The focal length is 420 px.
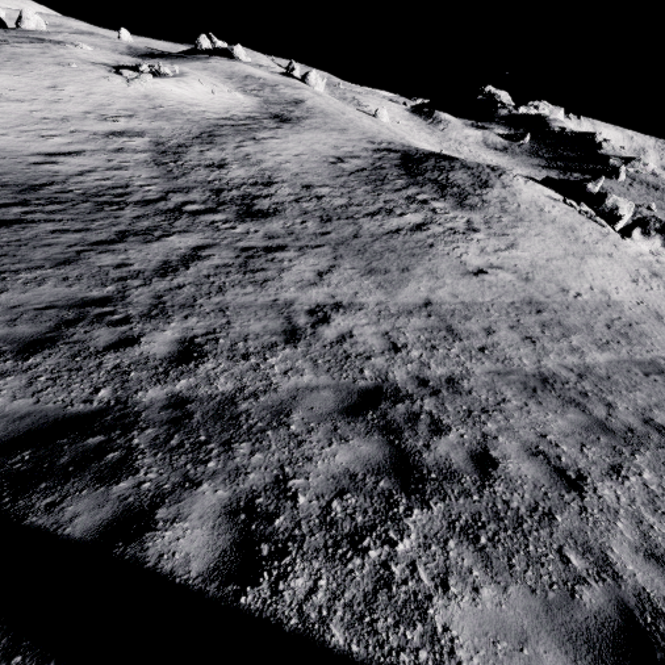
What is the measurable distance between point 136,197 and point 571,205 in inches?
1040

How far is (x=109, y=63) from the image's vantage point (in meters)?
37.7

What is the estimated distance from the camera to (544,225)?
23.1 metres

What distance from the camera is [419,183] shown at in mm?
26321

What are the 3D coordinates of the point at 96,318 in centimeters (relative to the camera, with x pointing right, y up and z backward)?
(-427, 25, -772)

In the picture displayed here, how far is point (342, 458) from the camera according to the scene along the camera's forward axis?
5.01 m

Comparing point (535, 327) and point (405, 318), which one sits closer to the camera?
point (405, 318)

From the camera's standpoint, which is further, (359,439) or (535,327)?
(535,327)

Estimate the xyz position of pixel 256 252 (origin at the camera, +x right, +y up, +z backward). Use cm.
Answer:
(-234, 247, -1315)

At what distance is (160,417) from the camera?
5355 millimetres

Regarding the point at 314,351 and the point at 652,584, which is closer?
the point at 652,584

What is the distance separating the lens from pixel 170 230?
13883 millimetres

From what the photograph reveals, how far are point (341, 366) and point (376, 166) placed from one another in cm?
2486

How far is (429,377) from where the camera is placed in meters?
7.80

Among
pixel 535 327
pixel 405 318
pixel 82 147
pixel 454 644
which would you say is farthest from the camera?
pixel 82 147

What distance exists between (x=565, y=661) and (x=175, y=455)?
391 centimetres

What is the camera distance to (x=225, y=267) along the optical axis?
11503 millimetres

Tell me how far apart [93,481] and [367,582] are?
271 cm

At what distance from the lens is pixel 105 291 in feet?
29.3

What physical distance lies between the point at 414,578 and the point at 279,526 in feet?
4.10

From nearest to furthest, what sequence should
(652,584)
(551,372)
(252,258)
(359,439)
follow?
(652,584), (359,439), (551,372), (252,258)

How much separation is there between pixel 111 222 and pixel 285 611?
543 inches

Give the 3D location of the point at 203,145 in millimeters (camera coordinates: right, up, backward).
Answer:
(-8170, 11838, -26822)
